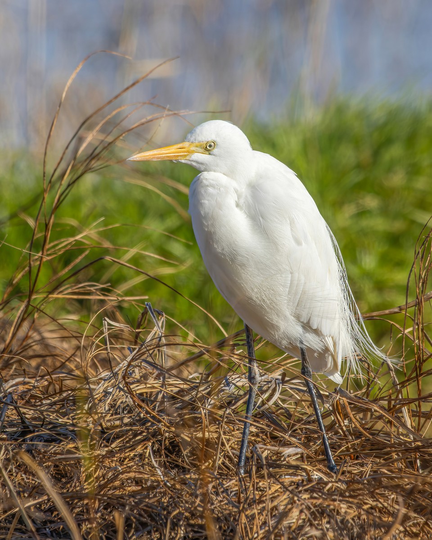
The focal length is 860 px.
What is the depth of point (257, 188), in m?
0.905
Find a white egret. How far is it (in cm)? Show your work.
Position in the image: (269, 257)
Edges: (204, 122), (334, 470)
Apparent size = sqrt((334 - 204)**2 + (470 - 122)**2) = 371 px
Physical size ~ 40.0 cm
Distance from the camera = focal length * physical size / apparent size = 860 * 40.0 / 371 = 92.7 cm
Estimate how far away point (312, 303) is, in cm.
96.6
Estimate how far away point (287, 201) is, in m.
0.912
